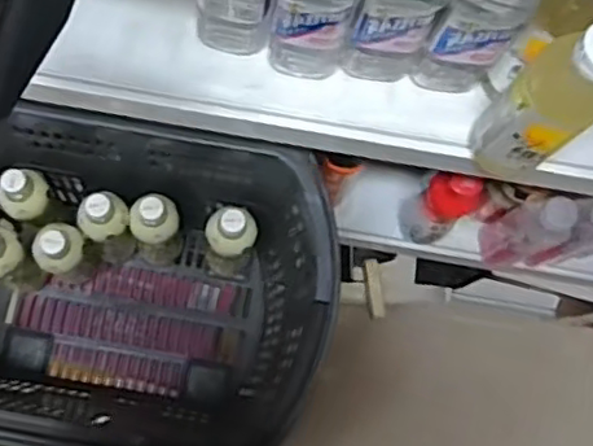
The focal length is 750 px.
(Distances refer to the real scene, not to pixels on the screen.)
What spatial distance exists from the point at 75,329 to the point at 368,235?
45.0 cm

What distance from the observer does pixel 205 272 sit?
1124mm

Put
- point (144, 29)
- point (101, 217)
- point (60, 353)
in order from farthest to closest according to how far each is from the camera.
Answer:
point (60, 353), point (101, 217), point (144, 29)

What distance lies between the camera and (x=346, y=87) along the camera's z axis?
27.84 inches

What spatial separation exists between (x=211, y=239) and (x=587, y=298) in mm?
716

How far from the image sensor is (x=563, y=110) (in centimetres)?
56.1

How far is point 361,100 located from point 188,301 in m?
0.523

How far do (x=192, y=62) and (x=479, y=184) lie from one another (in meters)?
0.401

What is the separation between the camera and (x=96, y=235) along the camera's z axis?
92.6cm

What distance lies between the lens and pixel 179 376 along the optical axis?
109.3 cm

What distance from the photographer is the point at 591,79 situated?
0.519 metres

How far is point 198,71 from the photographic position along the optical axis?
0.699 metres

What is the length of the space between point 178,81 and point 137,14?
3.10 inches

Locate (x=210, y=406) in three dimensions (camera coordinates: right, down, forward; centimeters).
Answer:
(-12.5, 26.5, 108.7)

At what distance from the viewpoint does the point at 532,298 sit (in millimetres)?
1807

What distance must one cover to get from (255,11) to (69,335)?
654 millimetres

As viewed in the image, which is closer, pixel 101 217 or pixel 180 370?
pixel 101 217

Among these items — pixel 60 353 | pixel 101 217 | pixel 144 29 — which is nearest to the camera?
pixel 144 29

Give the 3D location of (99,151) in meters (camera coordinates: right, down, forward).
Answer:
(-0.247, -0.090, 0.923)

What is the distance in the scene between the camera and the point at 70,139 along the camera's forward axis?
0.907 m

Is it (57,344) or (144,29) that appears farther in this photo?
(57,344)

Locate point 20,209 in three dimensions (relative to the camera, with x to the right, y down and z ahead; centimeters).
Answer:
(-34.9, -1.7, 92.6)

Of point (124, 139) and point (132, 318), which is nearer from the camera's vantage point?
point (124, 139)
